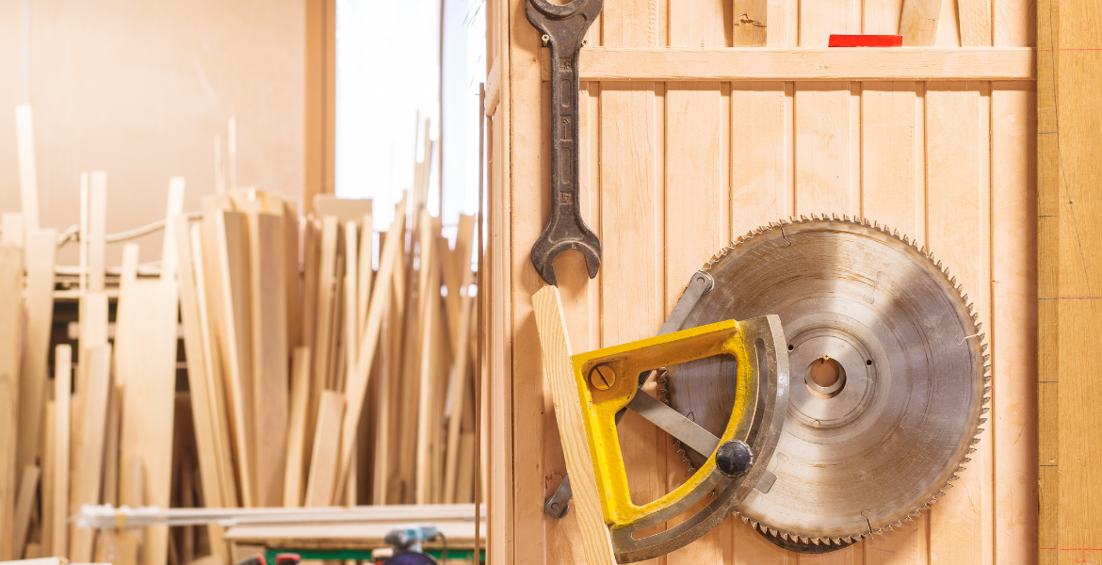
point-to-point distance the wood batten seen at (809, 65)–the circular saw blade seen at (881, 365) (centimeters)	29
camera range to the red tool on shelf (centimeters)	71
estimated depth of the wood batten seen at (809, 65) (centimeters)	70
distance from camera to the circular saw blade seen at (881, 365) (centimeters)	70
